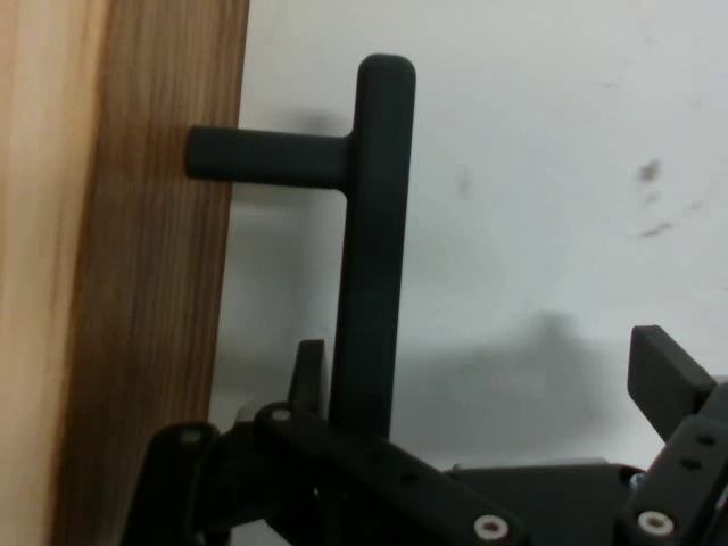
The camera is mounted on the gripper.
farther object (the surface at (662, 411) | the surface at (520, 96))	the surface at (520, 96)
bar pixel	(375, 228)
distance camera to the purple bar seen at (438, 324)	no purple bar in view
